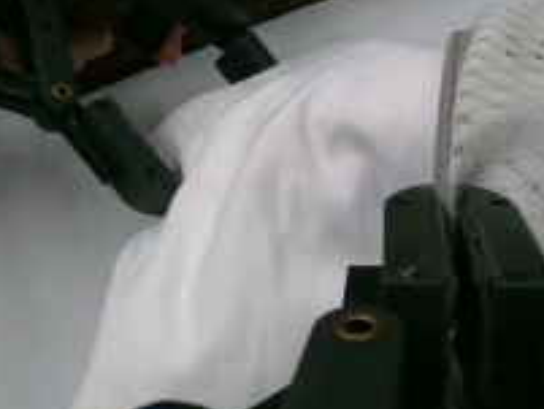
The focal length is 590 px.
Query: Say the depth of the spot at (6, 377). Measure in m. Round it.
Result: I'd estimate 0.25 metres.
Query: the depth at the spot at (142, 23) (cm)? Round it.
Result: About 28 centimetres.
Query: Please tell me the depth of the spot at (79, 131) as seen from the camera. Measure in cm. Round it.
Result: 20 centimetres.
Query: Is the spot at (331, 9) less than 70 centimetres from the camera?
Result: yep
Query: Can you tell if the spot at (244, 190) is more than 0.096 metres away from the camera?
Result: yep
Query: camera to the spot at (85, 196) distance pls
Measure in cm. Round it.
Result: I'd estimate 32 centimetres.
